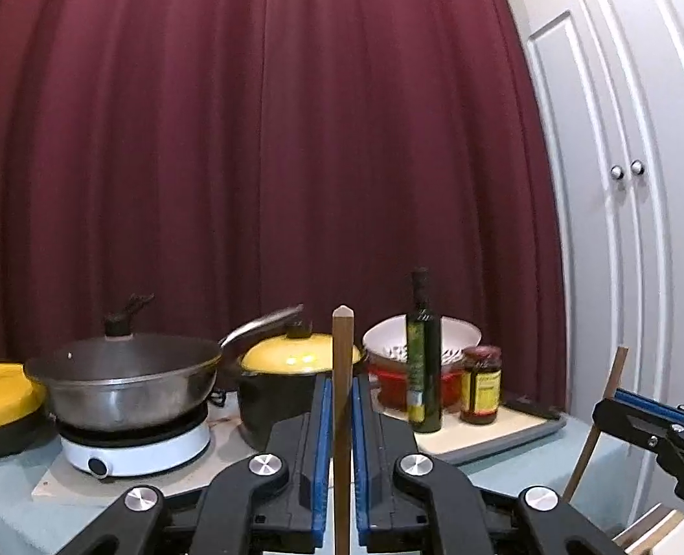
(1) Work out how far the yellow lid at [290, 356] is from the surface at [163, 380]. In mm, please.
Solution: 184
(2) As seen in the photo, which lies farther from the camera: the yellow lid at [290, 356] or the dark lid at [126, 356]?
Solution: yellow lid
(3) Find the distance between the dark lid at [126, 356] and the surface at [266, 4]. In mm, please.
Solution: 888
